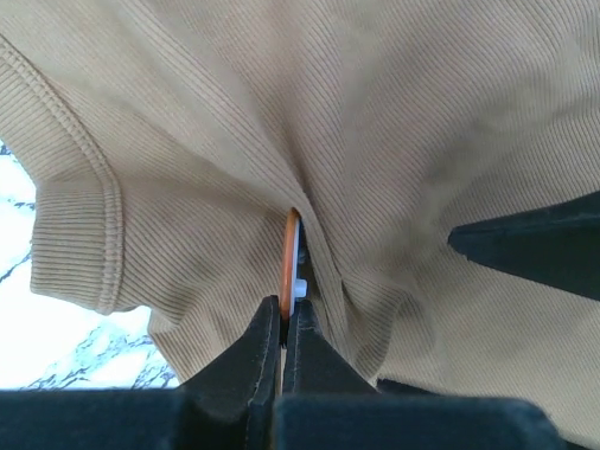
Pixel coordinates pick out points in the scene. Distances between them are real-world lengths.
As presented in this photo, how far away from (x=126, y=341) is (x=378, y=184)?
0.378 feet

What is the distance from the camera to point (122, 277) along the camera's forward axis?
0.139 m

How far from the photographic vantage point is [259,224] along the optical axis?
0.523ft

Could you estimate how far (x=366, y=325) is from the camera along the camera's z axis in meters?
0.164

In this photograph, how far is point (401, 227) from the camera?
0.160 meters

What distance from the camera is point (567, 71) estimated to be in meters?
0.159

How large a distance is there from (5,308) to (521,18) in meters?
0.207

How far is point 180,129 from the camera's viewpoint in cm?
14.3

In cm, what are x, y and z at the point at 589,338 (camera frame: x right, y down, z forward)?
(12.8, 5.0, 19.9)

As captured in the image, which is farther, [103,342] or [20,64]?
[103,342]

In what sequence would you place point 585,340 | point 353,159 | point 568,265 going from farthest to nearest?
point 585,340, point 353,159, point 568,265

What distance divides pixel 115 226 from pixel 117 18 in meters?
0.059

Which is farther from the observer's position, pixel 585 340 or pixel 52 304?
pixel 585 340

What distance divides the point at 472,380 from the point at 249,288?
109 mm

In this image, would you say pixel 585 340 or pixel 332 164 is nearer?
pixel 332 164

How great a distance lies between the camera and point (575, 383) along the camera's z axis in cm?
20.6

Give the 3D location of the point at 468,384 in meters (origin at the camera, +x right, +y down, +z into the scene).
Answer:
(0.075, 0.070, 0.199)

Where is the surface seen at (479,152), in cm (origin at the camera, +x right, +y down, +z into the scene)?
(6.3, -2.6, 16.4)

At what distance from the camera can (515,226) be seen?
131mm

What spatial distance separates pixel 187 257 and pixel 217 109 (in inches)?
1.87

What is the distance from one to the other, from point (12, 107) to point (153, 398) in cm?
14.9

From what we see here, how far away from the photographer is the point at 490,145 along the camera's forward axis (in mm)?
164

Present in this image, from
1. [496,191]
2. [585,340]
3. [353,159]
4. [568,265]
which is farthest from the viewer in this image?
[585,340]
